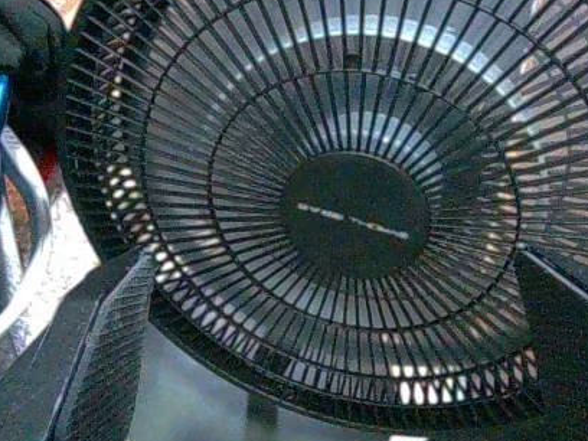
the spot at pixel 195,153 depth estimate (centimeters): 31
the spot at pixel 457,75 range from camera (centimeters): 26
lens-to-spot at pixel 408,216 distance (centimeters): 30
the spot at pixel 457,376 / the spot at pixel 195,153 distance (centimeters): 19
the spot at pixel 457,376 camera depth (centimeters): 32
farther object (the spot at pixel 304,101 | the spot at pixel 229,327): spot at pixel 229,327
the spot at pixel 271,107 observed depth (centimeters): 29
